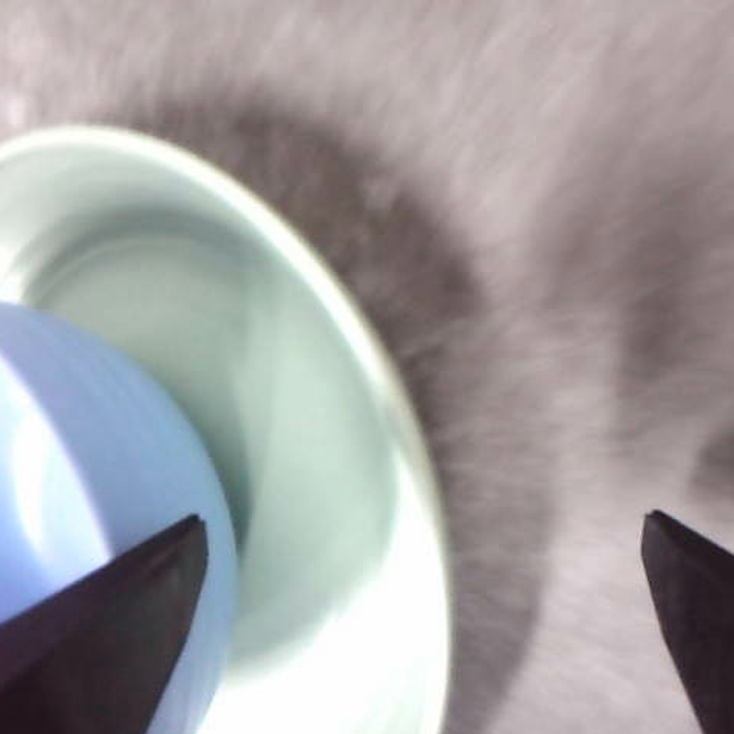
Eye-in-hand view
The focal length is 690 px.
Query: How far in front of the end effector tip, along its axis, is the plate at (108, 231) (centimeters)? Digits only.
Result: 9.5
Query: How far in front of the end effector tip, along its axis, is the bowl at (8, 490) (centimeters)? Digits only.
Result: 6.7
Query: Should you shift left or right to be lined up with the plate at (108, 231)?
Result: left
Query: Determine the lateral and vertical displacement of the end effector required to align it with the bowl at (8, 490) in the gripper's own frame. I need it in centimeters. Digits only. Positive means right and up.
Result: (-11.8, -3.1)
